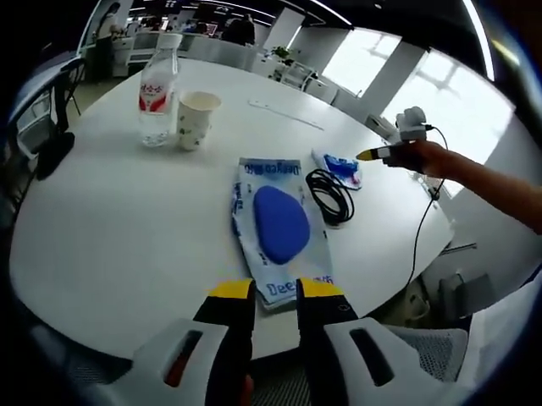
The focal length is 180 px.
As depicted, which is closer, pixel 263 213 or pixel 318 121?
pixel 263 213

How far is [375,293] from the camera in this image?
0.750ft

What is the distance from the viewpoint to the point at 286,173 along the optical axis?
28.2cm

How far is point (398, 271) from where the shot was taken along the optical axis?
289 millimetres

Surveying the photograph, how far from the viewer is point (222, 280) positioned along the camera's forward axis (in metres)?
0.159

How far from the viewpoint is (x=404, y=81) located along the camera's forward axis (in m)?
1.761

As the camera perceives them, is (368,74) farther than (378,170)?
Yes

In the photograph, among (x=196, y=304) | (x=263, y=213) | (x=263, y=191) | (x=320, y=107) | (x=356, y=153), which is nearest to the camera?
(x=196, y=304)

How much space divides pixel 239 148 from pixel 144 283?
26.0 cm

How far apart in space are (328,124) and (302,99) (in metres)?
0.273

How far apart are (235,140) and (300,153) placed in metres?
0.151

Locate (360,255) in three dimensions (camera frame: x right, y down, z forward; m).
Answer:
(0.141, 0.090, 0.268)

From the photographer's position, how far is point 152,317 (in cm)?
10.3

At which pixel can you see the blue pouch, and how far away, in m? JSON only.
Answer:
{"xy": [275, 224], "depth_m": 0.220}

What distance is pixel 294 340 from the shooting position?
14.4 centimetres

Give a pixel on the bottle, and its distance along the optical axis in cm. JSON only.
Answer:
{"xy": [158, 89], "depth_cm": 15.5}

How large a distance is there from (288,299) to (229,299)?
9.2cm

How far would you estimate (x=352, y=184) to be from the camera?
409mm

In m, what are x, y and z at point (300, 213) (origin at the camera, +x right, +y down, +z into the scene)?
(0.033, 0.017, 0.250)
